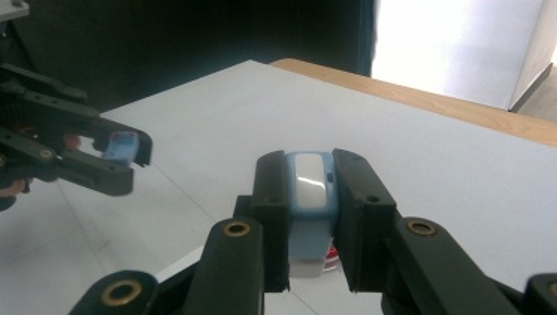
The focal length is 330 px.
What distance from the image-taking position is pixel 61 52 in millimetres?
1042

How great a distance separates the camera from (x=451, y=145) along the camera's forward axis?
1.135 ft

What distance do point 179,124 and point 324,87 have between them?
0.744 ft

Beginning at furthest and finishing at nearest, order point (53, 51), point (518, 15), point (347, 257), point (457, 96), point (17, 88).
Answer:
point (457, 96) > point (518, 15) > point (53, 51) > point (17, 88) > point (347, 257)

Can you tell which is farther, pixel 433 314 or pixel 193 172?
pixel 193 172

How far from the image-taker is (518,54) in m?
1.372

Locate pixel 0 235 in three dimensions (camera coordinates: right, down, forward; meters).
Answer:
(-0.257, 0.072, 0.299)

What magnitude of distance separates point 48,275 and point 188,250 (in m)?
0.111

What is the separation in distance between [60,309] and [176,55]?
45.65 inches

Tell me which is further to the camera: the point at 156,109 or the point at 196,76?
the point at 196,76

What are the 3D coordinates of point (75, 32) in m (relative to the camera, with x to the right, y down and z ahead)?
(-0.650, -0.402, 1.038)

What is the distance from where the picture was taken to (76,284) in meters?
0.246

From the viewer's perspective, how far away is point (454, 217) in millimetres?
263

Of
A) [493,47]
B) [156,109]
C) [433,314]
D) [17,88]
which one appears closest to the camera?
[433,314]

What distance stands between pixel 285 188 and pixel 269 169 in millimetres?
11

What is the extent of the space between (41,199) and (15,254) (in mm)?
76

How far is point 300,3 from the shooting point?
1.370 meters

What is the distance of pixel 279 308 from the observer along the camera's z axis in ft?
0.703

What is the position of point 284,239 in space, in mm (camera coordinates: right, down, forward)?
(1, 19, 76)

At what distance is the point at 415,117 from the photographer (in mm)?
404

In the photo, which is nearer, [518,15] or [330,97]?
[330,97]

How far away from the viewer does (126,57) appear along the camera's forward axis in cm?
114.5

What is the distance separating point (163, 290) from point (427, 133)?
1.210 ft
